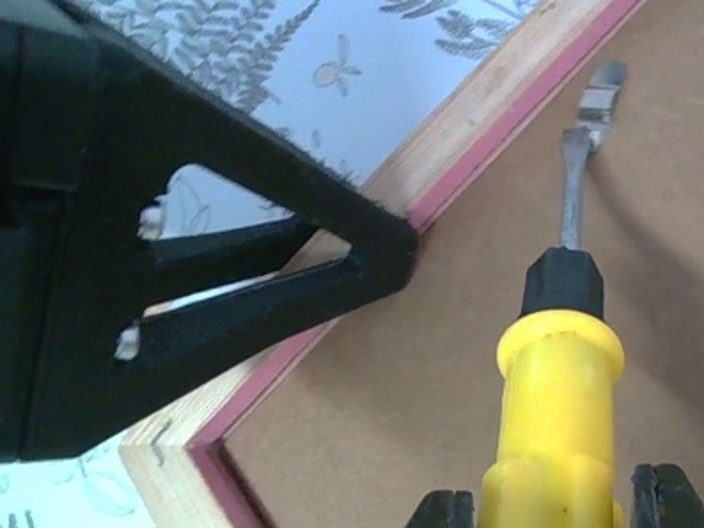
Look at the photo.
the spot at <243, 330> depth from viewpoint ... 0.148 metres
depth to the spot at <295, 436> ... 0.180 metres
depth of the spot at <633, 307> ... 0.146 metres
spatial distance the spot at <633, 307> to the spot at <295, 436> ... 0.083 metres
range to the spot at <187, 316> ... 0.147 metres
